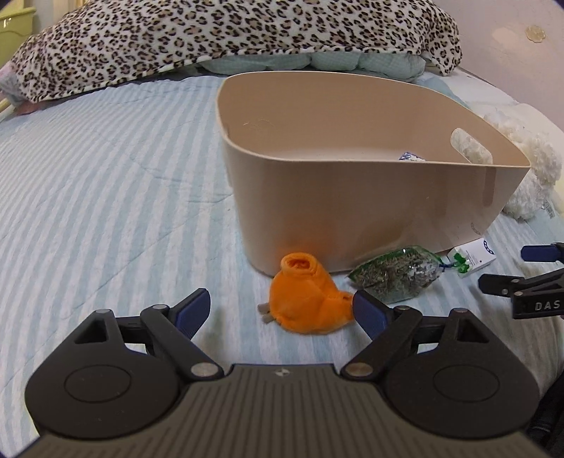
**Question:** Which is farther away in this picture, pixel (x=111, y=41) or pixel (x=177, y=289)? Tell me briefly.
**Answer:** Looks like pixel (x=111, y=41).

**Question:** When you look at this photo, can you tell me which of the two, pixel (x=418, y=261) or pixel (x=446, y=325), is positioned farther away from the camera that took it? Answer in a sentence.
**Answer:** Pixel (x=418, y=261), it's more distant.

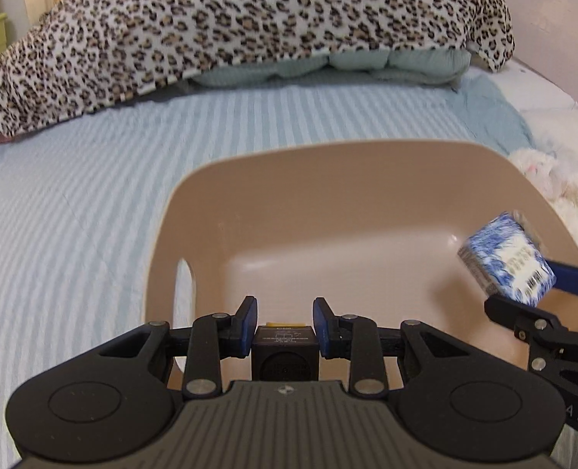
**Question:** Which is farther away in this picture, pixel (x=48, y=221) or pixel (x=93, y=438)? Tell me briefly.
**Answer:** Looks like pixel (x=48, y=221).

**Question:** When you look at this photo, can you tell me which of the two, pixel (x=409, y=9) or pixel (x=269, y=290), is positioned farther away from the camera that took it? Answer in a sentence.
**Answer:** Pixel (x=409, y=9), it's more distant.

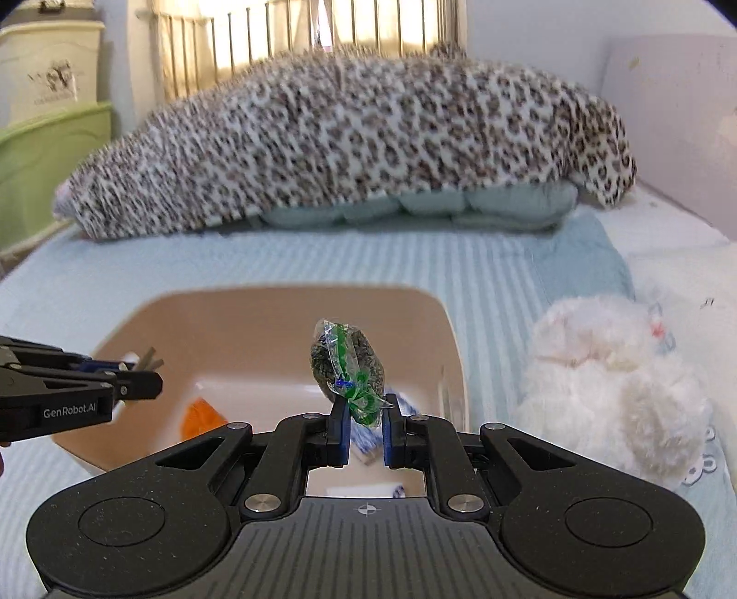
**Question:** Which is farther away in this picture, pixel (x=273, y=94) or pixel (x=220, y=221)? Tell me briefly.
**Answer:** Looks like pixel (x=220, y=221).

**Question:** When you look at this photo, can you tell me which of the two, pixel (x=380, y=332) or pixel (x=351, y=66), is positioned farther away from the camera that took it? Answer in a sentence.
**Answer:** Pixel (x=351, y=66), it's more distant.

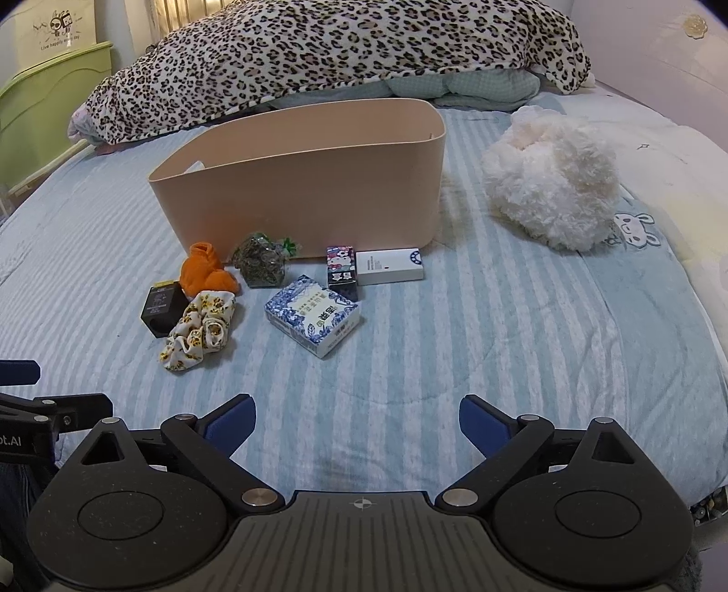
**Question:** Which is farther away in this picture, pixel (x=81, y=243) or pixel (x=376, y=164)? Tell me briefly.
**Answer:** Looks like pixel (x=81, y=243).

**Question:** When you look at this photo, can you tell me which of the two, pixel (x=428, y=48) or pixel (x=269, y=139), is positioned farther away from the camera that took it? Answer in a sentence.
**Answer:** Pixel (x=428, y=48), it's more distant.

